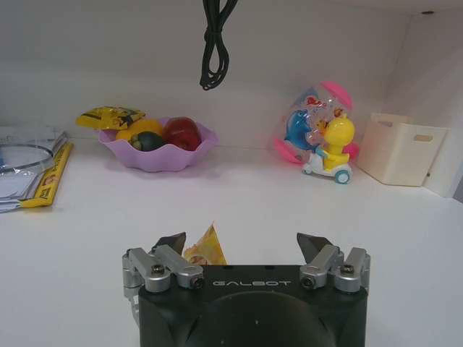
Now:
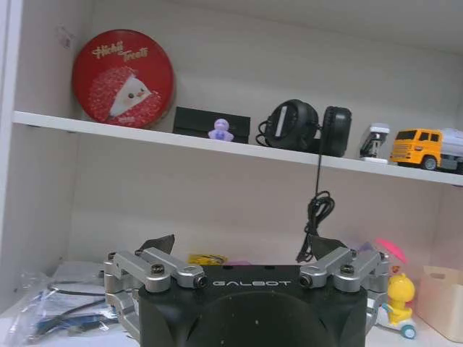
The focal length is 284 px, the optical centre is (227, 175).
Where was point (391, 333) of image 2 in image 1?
[324, 180]
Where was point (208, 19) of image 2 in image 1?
out of view
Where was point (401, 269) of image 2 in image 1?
[344, 111]
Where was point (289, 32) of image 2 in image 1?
out of view
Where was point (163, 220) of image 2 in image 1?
[55, 67]
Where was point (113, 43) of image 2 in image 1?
out of view
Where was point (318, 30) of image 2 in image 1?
out of view
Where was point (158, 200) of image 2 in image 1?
[40, 38]
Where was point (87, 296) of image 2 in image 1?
out of view
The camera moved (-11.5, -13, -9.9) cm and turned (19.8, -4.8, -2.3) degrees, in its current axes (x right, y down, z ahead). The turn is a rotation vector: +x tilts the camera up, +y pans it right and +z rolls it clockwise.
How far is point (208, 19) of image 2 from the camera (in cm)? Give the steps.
Same point in image 1: out of view, so can't triangulate
Depth by eye ≈ 65.5 cm
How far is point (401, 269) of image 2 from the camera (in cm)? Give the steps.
Same point in image 1: (344, 111)
Lens distortion: small
With the camera's turn undone = (344, 111) rotated by (-19.8, 4.8, 2.3) degrees = (372, 215)
Parallax in y = 215 - 269 = -54 px
Pixels from centre = 215 - 175 = 40 px
Depth = (focal length · move down - pixels from centre · move ahead) / parallax = (284 · (-13) - 40 · (-9.9)) / (-54) = (-3692 - (-396)) / (-54) = -3296 / (-54) = 61.0 cm
